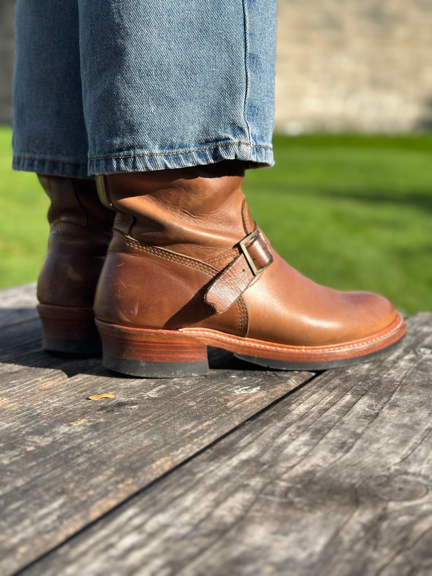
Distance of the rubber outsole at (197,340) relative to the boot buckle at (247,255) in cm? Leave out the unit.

9.9

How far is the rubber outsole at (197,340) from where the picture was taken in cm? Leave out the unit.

96.5

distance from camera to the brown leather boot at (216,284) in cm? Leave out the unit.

94.7

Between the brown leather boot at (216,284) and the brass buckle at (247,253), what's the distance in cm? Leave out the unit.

4.6

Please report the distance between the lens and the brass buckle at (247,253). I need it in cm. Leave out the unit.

96.2

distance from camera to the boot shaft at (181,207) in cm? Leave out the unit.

94.2

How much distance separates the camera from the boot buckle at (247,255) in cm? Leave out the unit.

96.2

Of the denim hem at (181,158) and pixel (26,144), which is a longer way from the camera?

pixel (26,144)

